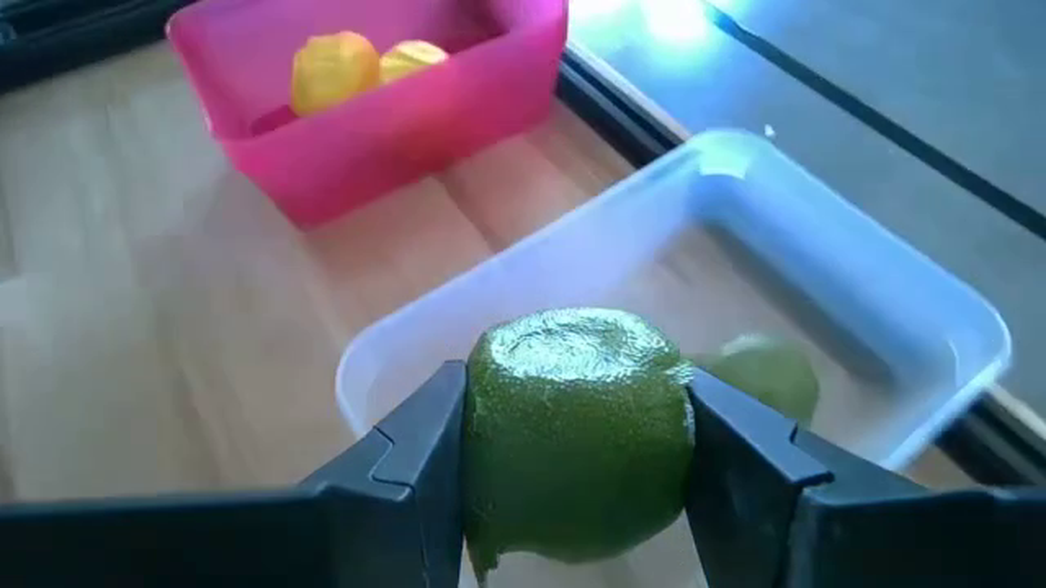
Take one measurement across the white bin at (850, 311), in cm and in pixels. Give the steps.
True size ≈ 17.1 cm
Opposite edges: (458, 277), (996, 311)
Apparent size = sqrt((996 - 458)^2 + (311 - 277)^2) = 539 px
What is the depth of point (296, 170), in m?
0.247
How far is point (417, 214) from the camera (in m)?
0.284
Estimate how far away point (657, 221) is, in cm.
23.5
